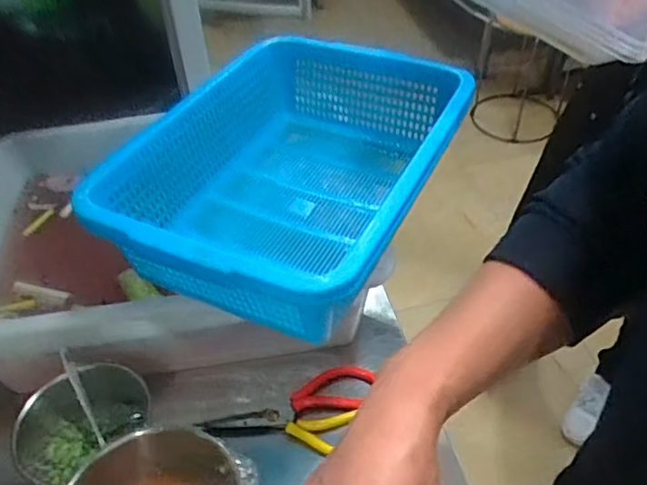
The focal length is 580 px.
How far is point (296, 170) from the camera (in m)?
0.568
